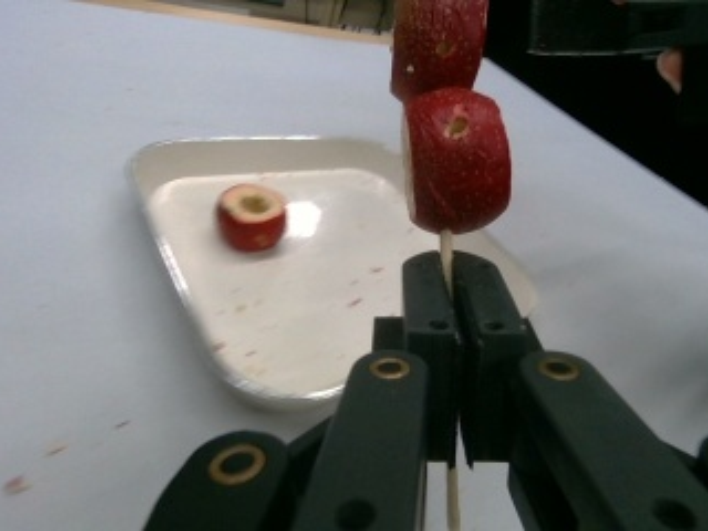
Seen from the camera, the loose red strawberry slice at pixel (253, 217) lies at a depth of 19.4 centimeters.
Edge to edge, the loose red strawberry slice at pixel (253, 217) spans 2.6 centimeters.
